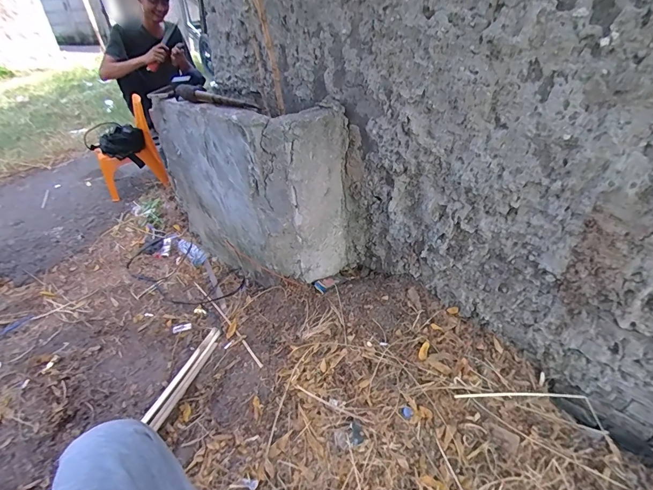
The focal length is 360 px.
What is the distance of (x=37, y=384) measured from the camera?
1039 mm

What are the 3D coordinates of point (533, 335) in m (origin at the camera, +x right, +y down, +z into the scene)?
(0.532, 0.233, 0.913)

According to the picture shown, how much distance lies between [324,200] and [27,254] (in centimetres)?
132.2

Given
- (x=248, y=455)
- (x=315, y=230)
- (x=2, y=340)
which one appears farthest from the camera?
(x=2, y=340)

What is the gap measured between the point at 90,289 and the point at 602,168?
62.97 inches

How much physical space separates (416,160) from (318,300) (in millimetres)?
500

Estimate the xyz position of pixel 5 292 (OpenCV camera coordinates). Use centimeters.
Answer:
(-122.7, 18.1, 135.9)

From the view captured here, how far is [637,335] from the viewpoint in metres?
0.738

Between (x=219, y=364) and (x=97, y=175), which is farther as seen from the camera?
(x=97, y=175)

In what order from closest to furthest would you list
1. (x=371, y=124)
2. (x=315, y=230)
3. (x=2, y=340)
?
(x=371, y=124), (x=315, y=230), (x=2, y=340)

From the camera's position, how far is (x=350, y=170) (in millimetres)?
1070

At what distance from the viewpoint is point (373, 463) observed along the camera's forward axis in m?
0.798

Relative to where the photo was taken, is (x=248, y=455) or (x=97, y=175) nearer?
(x=248, y=455)

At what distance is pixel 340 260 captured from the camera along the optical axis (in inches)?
48.76

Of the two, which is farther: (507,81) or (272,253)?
(272,253)

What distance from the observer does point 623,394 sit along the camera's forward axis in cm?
82.6

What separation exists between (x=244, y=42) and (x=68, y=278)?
3.653 feet

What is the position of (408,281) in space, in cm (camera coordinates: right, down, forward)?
(25.4, 11.3, 110.6)

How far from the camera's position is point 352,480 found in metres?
0.777

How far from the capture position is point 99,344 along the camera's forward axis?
3.781 feet

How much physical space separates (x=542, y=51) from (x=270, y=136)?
607 millimetres

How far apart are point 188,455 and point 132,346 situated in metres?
0.444

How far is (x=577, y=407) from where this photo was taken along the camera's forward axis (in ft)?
3.020
